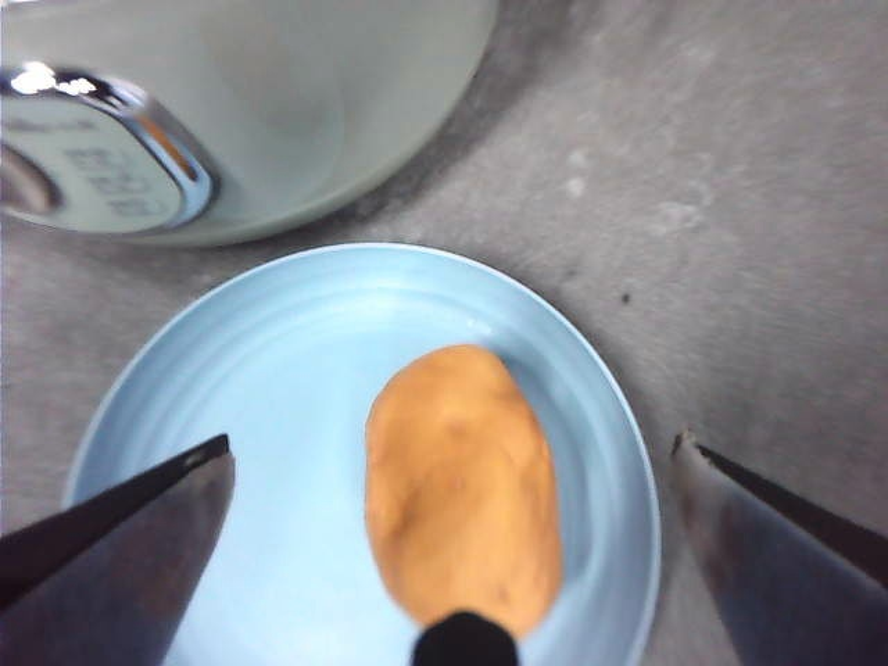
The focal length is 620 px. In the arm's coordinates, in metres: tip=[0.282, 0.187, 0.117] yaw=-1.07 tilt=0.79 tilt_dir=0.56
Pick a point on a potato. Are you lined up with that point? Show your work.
Potato: pixel (464, 487)
Going straight down, the gripper lands at: (462, 488)
Gap right in the picture ~ 0.000 m
Gap up in the picture ~ 0.000 m
Picture right, in the arm's axes = (cos(yaw), sin(yaw)) = (cos(-1.07), sin(-1.07)) = (0.480, -0.877)
Picture up, in the arm's axes = (-sin(yaw), cos(yaw)) = (0.877, 0.480)
Move = gap right * picture right + gap up * picture up = 0.000 * (0.480, -0.877) + 0.000 * (0.877, 0.480) = (0.000, 0.000) m
Target = tip + move = (0.282, 0.187) + (0.000, 0.000) = (0.282, 0.187) m
Length of the move = sqrt(0.000**2 + 0.000**2) = 0.000 m
Lined up (within 0.02 m)? 0.000 < 0.02, so yes
